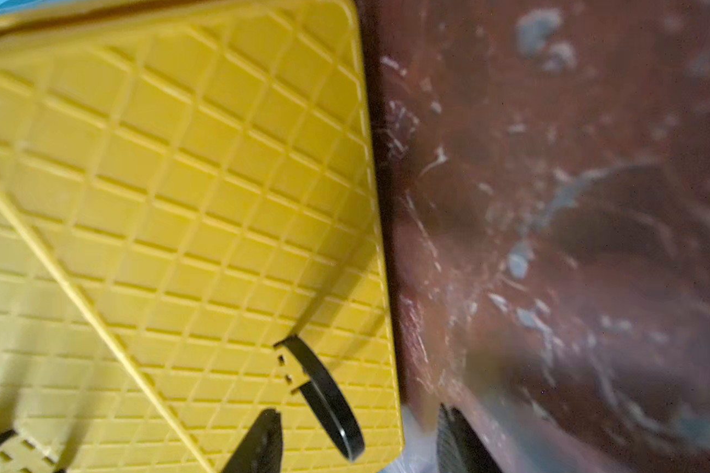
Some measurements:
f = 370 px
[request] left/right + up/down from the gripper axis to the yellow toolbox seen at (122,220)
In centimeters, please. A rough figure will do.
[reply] 5 cm left, then 5 cm up
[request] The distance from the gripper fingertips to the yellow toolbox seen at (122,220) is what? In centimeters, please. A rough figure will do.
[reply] 7 cm
